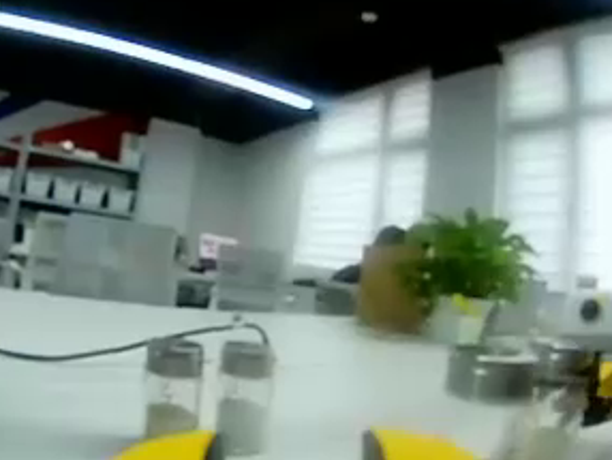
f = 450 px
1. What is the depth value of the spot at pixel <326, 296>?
2330 millimeters
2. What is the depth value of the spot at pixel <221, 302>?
2964 millimeters
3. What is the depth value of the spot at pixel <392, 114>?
3912 millimeters
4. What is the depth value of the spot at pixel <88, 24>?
3453 millimeters
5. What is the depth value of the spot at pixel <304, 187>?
4891 millimeters
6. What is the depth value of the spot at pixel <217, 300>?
2958 millimeters
